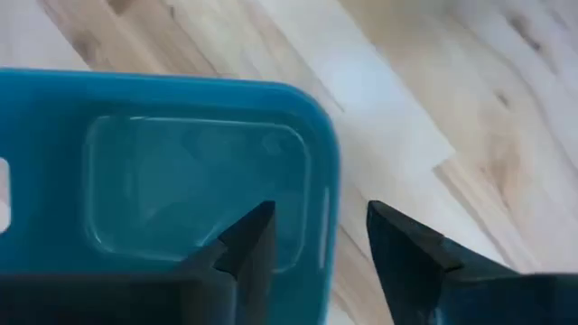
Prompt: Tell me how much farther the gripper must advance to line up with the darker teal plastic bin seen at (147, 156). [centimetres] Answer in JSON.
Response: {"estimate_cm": 11.4}

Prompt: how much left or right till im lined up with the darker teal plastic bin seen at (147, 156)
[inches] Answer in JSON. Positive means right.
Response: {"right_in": -4.8}

